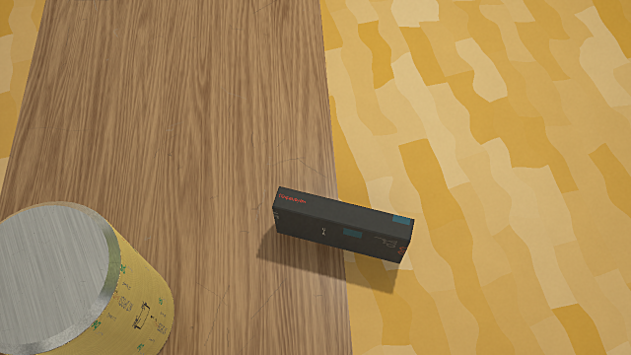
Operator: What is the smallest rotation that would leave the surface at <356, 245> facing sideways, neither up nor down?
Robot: 0°
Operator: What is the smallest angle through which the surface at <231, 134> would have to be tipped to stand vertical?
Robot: 90°
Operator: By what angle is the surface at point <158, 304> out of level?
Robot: 90°
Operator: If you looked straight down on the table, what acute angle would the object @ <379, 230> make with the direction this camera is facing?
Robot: 74°
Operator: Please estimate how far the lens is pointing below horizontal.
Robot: 63°
